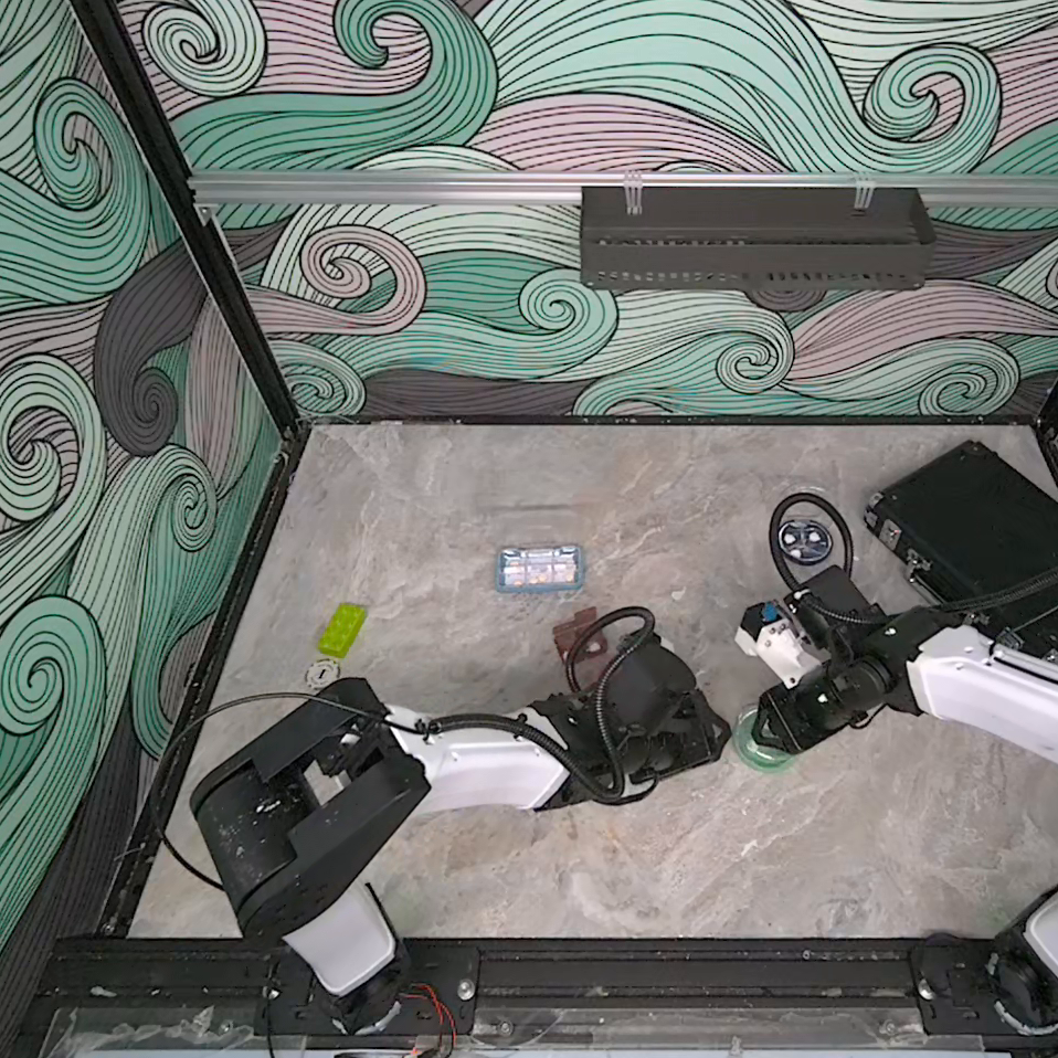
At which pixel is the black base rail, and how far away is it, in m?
(71, 975), 0.767 m
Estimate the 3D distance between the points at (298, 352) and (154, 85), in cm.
38.9
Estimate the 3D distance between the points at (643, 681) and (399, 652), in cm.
42.5
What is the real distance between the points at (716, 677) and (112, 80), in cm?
94.4
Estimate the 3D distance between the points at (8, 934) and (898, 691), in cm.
81.2
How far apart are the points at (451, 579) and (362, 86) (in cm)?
59.2
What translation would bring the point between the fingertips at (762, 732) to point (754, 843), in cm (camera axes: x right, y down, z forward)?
-1.3, 10.6, -3.2
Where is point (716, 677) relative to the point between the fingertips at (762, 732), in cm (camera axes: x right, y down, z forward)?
-4.0, -3.5, 10.6
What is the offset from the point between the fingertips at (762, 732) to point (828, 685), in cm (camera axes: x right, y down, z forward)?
4.5, -8.0, -11.3
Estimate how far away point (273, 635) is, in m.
1.000
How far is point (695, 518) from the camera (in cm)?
112.3
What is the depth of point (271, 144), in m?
0.948
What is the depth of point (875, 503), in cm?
106.7
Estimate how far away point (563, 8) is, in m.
0.841
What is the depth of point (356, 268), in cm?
108.5
